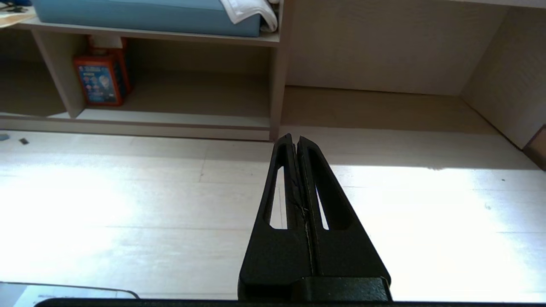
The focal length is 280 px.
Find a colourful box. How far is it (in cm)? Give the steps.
Location: (97, 67)
Edges: (94, 55), (107, 105)
Size in pixels = √((107 - 94)² + (105 - 55)²) = 52 px
Actual size ≈ 19.4 cm
Distance = focal length · actual size / size in pixels = 280 · 19.4 / 52 = 104.5 cm
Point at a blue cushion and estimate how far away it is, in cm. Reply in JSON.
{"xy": [192, 16], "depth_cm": 87.4}
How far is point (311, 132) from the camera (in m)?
1.229
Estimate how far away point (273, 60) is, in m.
1.058
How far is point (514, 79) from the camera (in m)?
1.326
